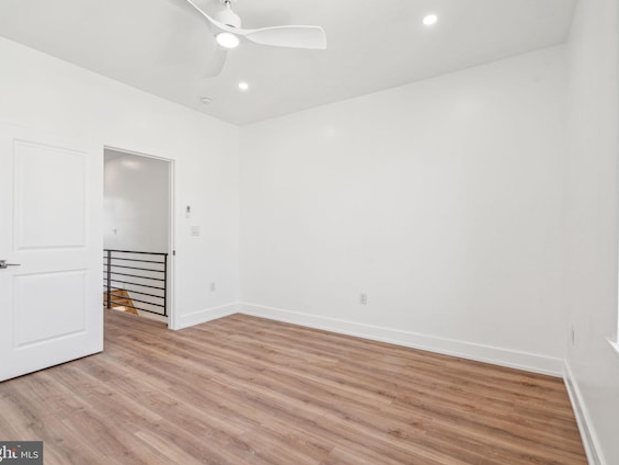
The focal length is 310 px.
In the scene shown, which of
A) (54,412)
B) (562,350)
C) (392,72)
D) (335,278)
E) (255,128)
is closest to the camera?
(54,412)

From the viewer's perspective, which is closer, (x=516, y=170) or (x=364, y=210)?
(x=516, y=170)

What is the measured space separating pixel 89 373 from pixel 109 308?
2683 millimetres

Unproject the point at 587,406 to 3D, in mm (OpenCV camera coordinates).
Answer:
(1538, 958, 1696)

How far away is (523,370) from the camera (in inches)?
104

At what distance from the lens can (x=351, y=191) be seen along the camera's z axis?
3645mm

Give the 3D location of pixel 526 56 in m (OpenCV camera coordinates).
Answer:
(1.87, -1.51, 2.65)

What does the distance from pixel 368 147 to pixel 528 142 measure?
4.92 ft

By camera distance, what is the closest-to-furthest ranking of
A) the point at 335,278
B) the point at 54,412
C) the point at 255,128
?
the point at 54,412
the point at 335,278
the point at 255,128

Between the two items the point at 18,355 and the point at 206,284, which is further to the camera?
the point at 206,284

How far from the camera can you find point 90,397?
2.30 metres

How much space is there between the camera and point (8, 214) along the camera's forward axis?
2.62 meters

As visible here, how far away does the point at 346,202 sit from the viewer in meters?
3.68

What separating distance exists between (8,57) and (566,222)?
15.3ft

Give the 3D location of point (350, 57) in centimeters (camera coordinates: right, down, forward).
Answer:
(37, -156, 280)

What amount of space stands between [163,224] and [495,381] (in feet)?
16.4

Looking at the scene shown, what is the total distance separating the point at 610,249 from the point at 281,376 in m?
2.28

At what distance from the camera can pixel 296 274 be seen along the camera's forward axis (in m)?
4.09

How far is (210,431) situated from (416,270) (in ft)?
7.47

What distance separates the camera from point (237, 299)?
15.3 ft

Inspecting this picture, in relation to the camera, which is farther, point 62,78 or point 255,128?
point 255,128

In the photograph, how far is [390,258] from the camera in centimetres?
336

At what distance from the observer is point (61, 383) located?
254 centimetres
